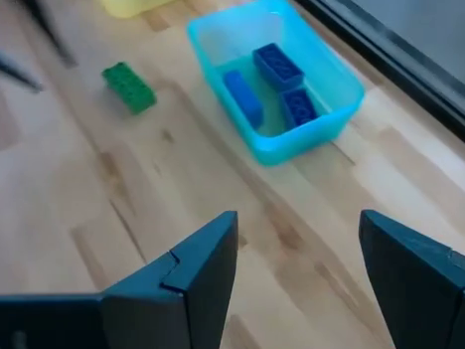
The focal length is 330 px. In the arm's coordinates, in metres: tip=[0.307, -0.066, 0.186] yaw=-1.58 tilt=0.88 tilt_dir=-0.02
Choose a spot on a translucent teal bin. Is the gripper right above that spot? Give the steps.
Translucent teal bin: pixel (236, 30)
Spot straight below the gripper: (286, 306)
Error right in the image ~ -0.059 m
Error up in the image ~ 0.305 m
Image right, in the arm's axes = (cos(yaw), sin(yaw)) = (cos(-1.58), sin(-1.58)) = (-0.009, -1.000)
Image up, in the arm's axes = (-sin(yaw), cos(yaw)) = (1.000, -0.009)
Move = error right * image right + error up * image up = -0.059 * (-0.009, -1.000) + 0.305 * (1.000, -0.009) = (0.306, 0.056) m
Target = tip + move = (0.307, -0.066) + (0.306, 0.056) = (0.613, -0.010) m
Distance to move = sqrt(0.306**2 + 0.056**2) = 0.311 m
Lined up (within 0.02 m)? 0.311 >= 0.02, so no
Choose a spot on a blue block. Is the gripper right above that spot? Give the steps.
Blue block: pixel (279, 70)
Spot straight below the gripper: (286, 306)
Error right in the image ~ -0.006 m
Error up in the image ~ 0.263 m
Image right, in the arm's axes = (cos(yaw), sin(yaw)) = (cos(-1.58), sin(-1.58)) = (-0.009, -1.000)
Image up, in the arm's axes = (-sin(yaw), cos(yaw)) = (1.000, -0.009)
Move = error right * image right + error up * image up = -0.006 * (-0.009, -1.000) + 0.263 * (1.000, -0.009) = (0.263, 0.004) m
Target = tip + move = (0.307, -0.066) + (0.263, 0.004) = (0.570, -0.062) m
Distance to move = sqrt(0.263**2 + 0.004**2) = 0.263 m
Lined up (within 0.02 m)? 0.263 >= 0.02, so no
